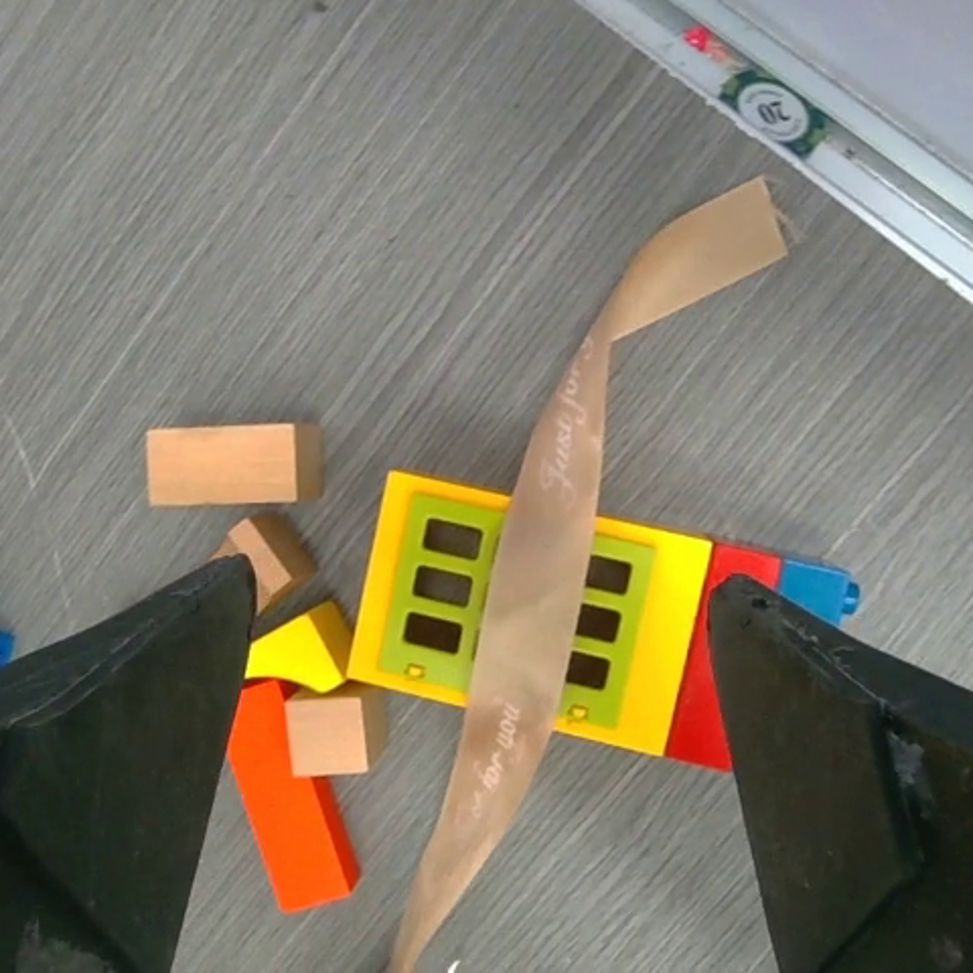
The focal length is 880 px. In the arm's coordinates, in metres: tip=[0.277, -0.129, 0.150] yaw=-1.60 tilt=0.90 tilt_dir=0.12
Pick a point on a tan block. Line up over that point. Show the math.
Tan block: at (217, 465)
Spot straight below the gripper: (550, 549)
Error right in the picture ≈ -0.106 m
Error up in the picture ≈ 0.024 m
Picture right, in the arm's axes = (cos(yaw), sin(yaw)) = (cos(-1.60), sin(-1.60)) = (-0.029, -1.000)
Picture up, in the arm's axes = (-sin(yaw), cos(yaw)) = (1.000, -0.029)
Move = error right · picture right + error up · picture up = -0.106 · (-0.029, -1.000) + 0.024 · (1.000, -0.029) = (0.027, 0.105) m
New position = tip + move = (0.277, -0.129) + (0.027, 0.105) = (0.304, -0.024) m
Distance to move = √(0.027² + 0.105²) = 0.108 m
Lined up before the move (within 0.02 m)? 0.108 ≥ 0.02, so no
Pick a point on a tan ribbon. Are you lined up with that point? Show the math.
Tan ribbon: at (718, 244)
Spot straight below the gripper: (550, 549)
Error right in the picture ≈ 0.048 m
Error up in the picture ≈ 0.094 m
Picture right, in the arm's axes = (cos(yaw), sin(yaw)) = (cos(-1.60), sin(-1.60)) = (-0.029, -1.000)
Picture up, in the arm's axes = (-sin(yaw), cos(yaw)) = (1.000, -0.029)
Move = error right · picture right + error up · picture up = 0.048 · (-0.029, -1.000) + 0.094 · (1.000, -0.029) = (0.093, -0.051) m
New position = tip + move = (0.277, -0.129) + (0.093, -0.051) = (0.370, -0.180) m
Distance to move = √(0.093² + (-0.051)²) = 0.106 m
Lined up (within 0.02 m)? 0.106 ≥ 0.02, so no
